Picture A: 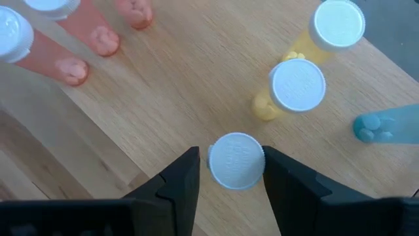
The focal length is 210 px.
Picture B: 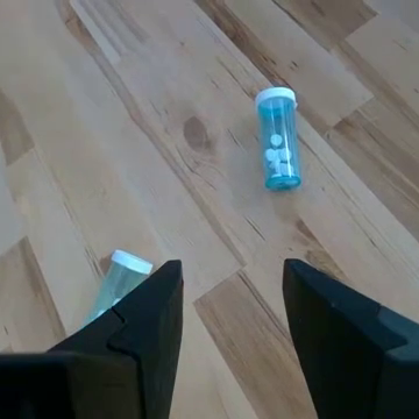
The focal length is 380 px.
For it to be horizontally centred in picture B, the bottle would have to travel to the left.
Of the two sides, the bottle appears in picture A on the left.
